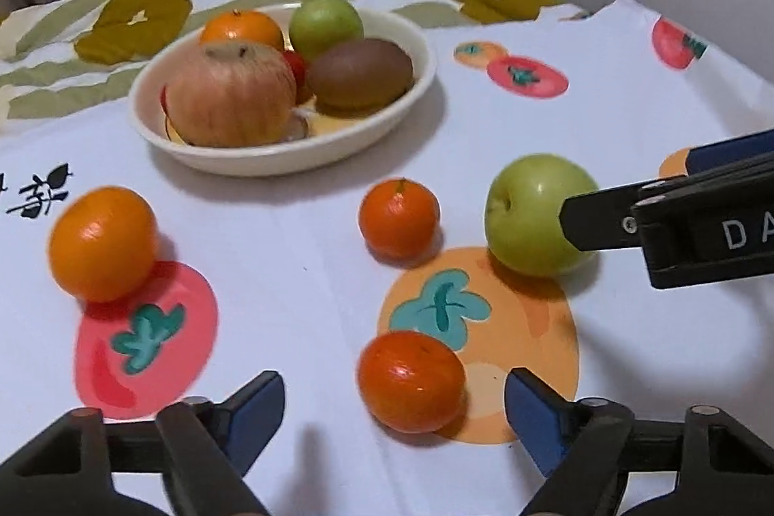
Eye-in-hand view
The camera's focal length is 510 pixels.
Prompt: Is the red-orange mandarin too wide for the robot's fingers, which open to 0.09 m? Return JSON.
Response: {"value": false}

Prompt: Which way, left or right, should the green apple be dragged across the image to reach the red-orange mandarin? Return JSON.
Response: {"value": "left"}

Prompt: Considering only the image's vertical axis, to reach the red-orange mandarin, which way does the green apple need to move? Return JSON.
Response: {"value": "down"}

